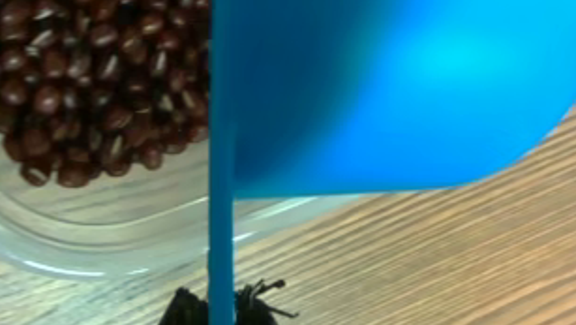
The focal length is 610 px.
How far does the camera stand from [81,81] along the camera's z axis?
0.141 meters

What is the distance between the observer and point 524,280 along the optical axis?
0.305 meters

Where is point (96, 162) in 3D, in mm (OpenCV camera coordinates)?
(-47, 0, 147)

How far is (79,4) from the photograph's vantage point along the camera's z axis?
0.441 feet

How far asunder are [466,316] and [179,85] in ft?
0.672

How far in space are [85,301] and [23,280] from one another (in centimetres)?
2.4

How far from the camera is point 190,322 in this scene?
0.082m

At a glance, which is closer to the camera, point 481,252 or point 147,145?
point 147,145

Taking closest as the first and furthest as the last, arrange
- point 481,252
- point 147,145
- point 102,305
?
point 147,145
point 102,305
point 481,252

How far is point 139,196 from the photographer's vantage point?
208 mm

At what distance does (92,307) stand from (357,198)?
10.9cm

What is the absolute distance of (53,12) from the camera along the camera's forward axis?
128mm

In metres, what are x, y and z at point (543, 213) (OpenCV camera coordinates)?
(0.114, 0.022, 0.289)

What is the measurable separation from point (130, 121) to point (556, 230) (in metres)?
0.224

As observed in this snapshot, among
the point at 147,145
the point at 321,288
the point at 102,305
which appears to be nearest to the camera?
the point at 147,145

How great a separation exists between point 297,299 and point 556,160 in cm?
12.8

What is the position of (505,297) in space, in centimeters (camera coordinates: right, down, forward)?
(10.2, 6.3, 30.6)

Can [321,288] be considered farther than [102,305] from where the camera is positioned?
Yes

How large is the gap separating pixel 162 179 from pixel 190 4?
7.6 centimetres

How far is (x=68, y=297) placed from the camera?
0.218 meters

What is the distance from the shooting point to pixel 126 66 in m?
0.148

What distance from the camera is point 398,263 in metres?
0.271
